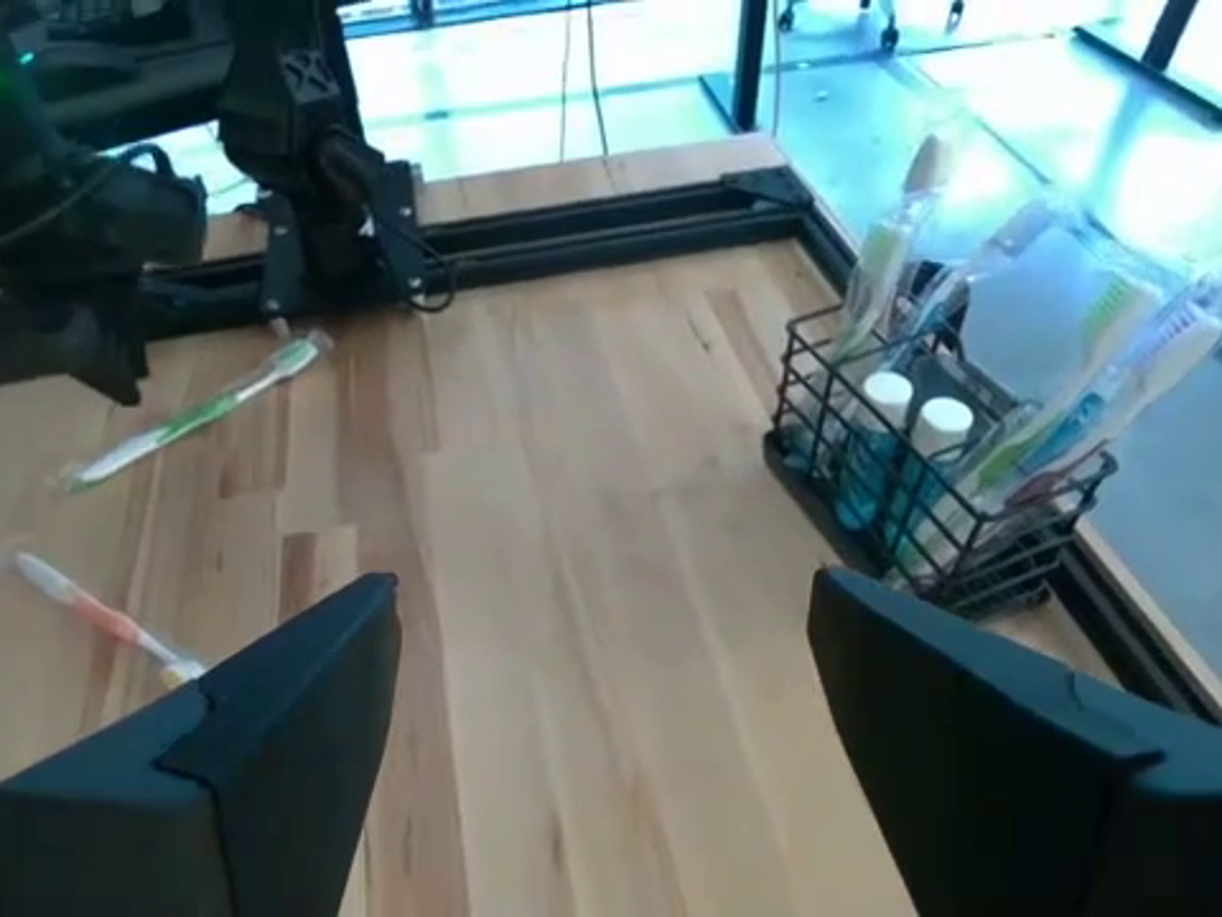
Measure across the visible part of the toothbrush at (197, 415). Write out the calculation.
Actual size ≈ 19.5 cm
Edge pixels: (76, 490), (325, 337)
Apparent size = √((325 - 76)² + (490 - 337)²) = 292 px
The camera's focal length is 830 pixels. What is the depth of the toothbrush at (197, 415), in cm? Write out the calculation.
Distance from the camera = focal length · actual size / apparent size = 830 · 19.5 / 292 = 55.4 cm
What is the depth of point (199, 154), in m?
0.863
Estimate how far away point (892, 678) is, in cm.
8.6
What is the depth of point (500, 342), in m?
0.608
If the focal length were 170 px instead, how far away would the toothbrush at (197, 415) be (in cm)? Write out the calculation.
Distance from the camera = focal length · actual size / apparent size = 170 · 19.5 / 292 = 11.4 cm
